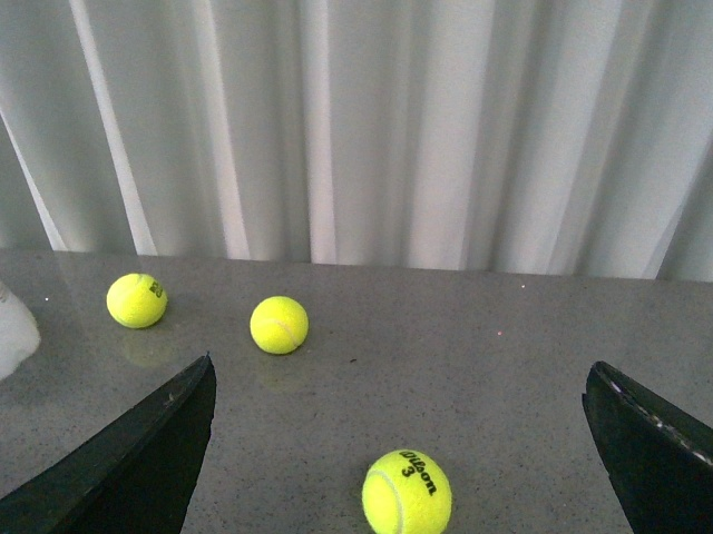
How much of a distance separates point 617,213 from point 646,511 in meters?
0.712

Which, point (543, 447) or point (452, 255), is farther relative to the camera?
point (452, 255)

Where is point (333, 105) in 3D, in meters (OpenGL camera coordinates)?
(-0.031, 0.223, -0.588)

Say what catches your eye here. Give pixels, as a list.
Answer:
- can [15,328]

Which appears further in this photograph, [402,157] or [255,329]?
[402,157]

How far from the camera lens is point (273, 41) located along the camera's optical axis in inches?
23.19

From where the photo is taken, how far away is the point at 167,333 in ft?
1.843

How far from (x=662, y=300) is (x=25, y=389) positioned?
83.2 centimetres

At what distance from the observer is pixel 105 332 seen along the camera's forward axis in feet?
1.844

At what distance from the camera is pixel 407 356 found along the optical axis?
1.741 ft

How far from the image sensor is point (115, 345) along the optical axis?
54.0 centimetres

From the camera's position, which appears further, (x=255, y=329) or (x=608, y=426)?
(x=255, y=329)

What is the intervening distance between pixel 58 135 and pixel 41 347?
327mm

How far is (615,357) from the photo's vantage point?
53.7 centimetres

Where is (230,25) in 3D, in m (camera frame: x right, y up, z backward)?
(-0.160, 0.312, -0.554)

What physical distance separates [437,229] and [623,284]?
0.303 meters

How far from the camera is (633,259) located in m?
0.702

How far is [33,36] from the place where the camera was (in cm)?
59.0
